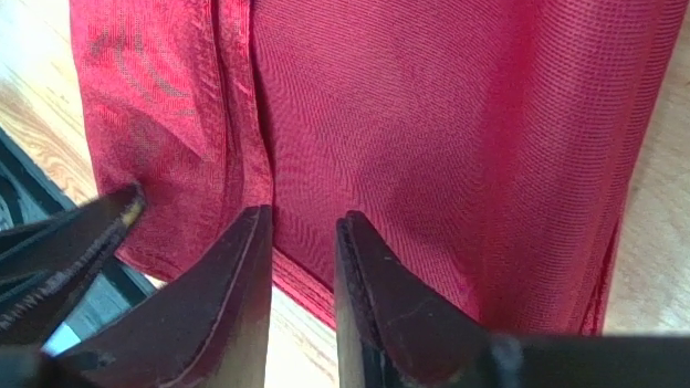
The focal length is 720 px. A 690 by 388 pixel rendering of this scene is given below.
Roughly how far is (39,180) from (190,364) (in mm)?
385

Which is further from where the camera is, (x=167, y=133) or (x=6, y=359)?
(x=167, y=133)

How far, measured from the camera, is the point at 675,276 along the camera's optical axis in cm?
12.4

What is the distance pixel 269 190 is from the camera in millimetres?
189

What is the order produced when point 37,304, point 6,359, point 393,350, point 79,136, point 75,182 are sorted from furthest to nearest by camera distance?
point 75,182
point 79,136
point 37,304
point 393,350
point 6,359

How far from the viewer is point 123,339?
0.081 metres

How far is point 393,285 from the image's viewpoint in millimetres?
100

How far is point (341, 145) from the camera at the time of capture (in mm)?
163

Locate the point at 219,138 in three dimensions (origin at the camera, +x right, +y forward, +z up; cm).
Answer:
(-3.4, 19.1, 1.5)

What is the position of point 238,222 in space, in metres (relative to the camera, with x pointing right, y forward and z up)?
(-0.020, 0.134, -0.005)

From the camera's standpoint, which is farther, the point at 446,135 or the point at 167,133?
the point at 167,133

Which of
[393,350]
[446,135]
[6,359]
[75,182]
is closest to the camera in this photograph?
[6,359]

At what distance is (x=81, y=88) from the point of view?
0.223 metres

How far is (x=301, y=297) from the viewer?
0.688 ft

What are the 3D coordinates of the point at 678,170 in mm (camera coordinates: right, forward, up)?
(51, 113, 4)

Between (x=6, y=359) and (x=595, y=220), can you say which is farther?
(x=595, y=220)

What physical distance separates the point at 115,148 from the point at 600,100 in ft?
0.541

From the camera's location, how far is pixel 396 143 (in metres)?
0.150

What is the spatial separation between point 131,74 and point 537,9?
0.133 meters

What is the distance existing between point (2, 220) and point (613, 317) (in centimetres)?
41.5

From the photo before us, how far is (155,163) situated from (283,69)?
2.84 inches

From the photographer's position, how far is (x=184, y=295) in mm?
96

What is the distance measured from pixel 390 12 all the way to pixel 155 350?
0.083 m
